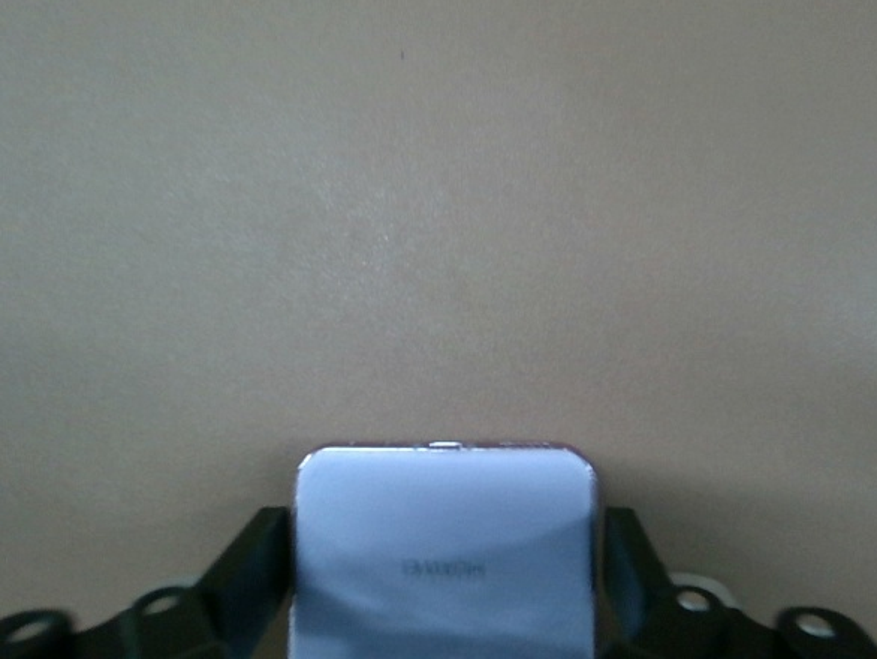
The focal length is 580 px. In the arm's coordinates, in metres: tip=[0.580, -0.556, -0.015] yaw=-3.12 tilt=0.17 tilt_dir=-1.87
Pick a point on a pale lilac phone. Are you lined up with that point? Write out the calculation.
Pale lilac phone: pixel (446, 554)
Where the gripper would land: (447, 525)
Offset right in the image ≈ 0.000 m
Offset up in the image ≈ 0.006 m, after correcting for the viewing angle (in raw pixels, the point is below the landing spot)
Image right, in the arm's axes = (cos(yaw), sin(yaw)) = (cos(-3.12), sin(-3.12)) = (-1.000, -0.022)
Image up, in the arm's axes = (-sin(yaw), cos(yaw)) = (0.022, -1.000)
Move = offset right × image right + offset up × image up = 0.000 × (-1.000, -0.022) + 0.006 × (0.022, -1.000) = (0.000, -0.006) m
Goal = tip + move = (0.580, -0.556) + (0.000, -0.006) = (0.580, -0.562) m
Length of the move = √(0.000² + (-0.006)²) = 0.006 m
Lined up (within 0.02 m)? 0.006 < 0.02, so yes
